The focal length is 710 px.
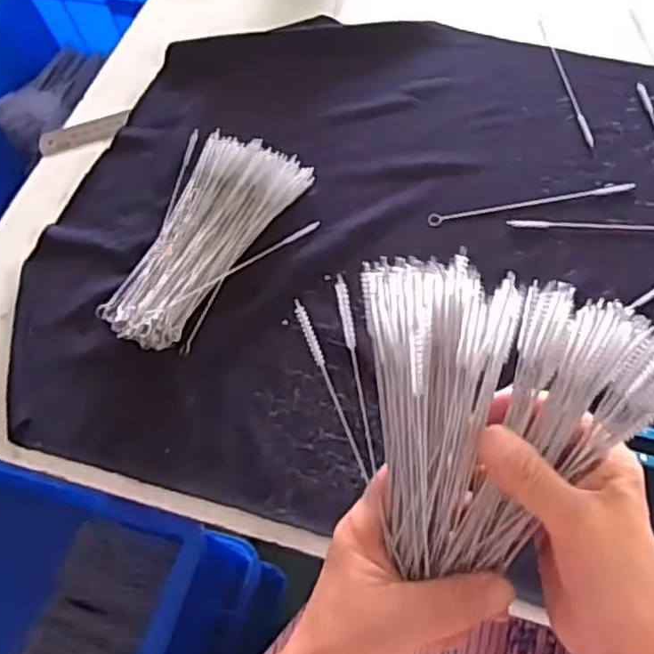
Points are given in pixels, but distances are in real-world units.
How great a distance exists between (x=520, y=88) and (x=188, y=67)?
0.306 metres

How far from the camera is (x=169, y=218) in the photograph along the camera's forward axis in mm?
562

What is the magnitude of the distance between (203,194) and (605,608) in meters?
0.391

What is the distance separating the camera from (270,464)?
0.507 m

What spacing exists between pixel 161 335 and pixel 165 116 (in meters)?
0.211

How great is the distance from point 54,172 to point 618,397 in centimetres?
47.9

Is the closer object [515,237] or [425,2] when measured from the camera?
[515,237]

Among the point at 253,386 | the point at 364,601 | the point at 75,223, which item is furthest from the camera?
the point at 75,223

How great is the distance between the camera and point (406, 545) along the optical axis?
367 mm

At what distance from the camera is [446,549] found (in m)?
0.363

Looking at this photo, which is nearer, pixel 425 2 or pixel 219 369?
pixel 219 369

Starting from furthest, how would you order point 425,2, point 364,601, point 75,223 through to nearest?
point 425,2, point 75,223, point 364,601

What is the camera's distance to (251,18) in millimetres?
641

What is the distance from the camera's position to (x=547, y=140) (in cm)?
56.9

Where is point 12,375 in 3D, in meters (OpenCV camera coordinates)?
(-0.217, 0.026, 0.537)

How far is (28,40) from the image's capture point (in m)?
1.004

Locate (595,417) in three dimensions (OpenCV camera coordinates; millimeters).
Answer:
(132, 42, 345)

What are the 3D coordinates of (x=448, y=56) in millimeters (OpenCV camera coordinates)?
(114, -253, 614)

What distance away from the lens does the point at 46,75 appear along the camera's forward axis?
101.9 cm

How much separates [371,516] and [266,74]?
1.340ft

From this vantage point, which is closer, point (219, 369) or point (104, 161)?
point (219, 369)

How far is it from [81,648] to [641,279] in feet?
2.175

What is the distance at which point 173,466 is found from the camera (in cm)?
51.2
